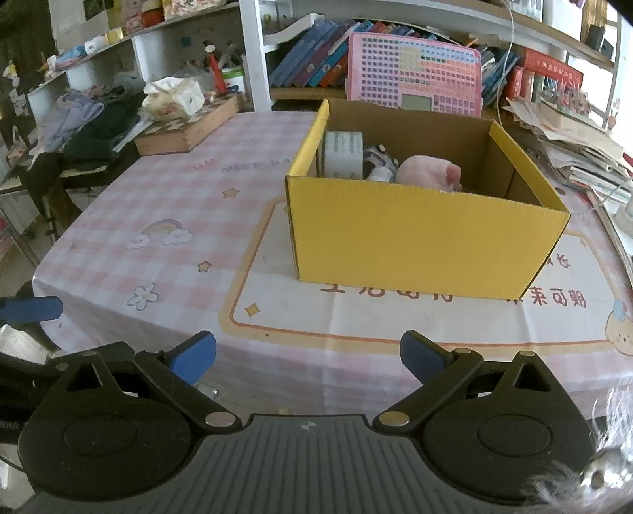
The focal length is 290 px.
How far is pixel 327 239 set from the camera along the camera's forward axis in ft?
0.801

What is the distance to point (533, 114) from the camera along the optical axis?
1.480ft

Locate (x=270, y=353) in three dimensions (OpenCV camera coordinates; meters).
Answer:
(-0.031, 0.076, 0.241)

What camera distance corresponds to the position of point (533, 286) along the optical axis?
264 millimetres

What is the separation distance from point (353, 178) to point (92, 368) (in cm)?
32.1

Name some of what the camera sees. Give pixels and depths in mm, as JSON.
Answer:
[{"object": "yellow box", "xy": [423, 245], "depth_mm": 227}, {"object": "cream mat", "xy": [396, 316], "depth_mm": 257}, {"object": "pink toy laptop", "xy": [414, 75], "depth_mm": 534}, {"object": "tape roll", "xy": [343, 154], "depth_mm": 324}, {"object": "table", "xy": [166, 206], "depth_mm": 404}, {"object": "pink plush", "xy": [429, 172], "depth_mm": 293}]

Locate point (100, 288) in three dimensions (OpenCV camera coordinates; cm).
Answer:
(-25.5, 3.0, 30.0)

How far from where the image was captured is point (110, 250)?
1.134 ft

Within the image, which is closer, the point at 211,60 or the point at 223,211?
the point at 223,211

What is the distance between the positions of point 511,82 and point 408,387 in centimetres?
76.6

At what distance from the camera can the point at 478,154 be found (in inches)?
13.54

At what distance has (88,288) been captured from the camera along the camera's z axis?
300 mm

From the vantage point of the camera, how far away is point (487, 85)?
53.1cm

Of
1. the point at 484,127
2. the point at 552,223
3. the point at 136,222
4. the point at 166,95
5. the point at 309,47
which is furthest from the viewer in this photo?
the point at 309,47

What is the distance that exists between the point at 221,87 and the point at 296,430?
810 mm

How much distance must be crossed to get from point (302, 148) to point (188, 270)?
0.592ft

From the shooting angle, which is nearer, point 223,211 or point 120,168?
point 223,211

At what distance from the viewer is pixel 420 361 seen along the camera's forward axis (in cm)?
10.9
